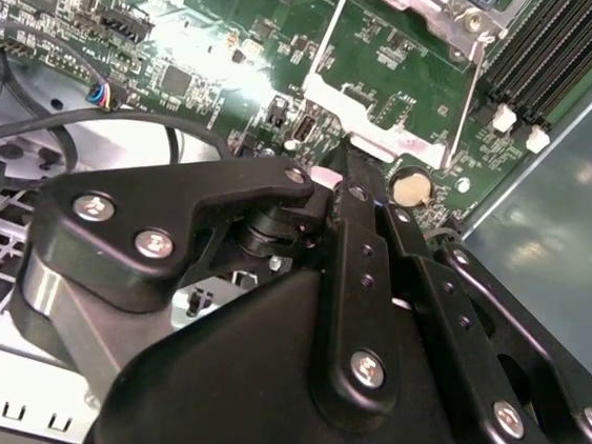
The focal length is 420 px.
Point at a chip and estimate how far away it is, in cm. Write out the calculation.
Position in the image: (176, 81)
Edge pixels: (169, 94), (181, 70)
Size in pixels = √((181 - 169)² + (94 - 70)²) = 27 px
True size ≈ 1.2 cm
Distance = focal length × true size / size in pixels = 420 × 1.2 / 27 = 18.7 cm
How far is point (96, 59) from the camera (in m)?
0.18
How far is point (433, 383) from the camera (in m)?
0.08
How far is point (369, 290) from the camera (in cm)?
8.0
